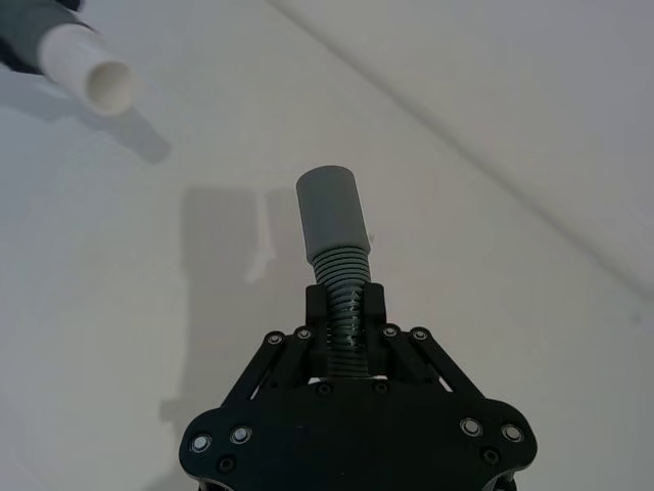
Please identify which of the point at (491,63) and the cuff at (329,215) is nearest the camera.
The cuff at (329,215)
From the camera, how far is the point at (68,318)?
About 24.4 centimetres
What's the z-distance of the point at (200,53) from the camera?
About 36.5 centimetres
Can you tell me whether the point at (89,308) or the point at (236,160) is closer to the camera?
The point at (89,308)
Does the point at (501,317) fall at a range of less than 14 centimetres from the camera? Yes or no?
No
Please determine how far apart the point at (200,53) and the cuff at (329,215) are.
About 27.4 centimetres
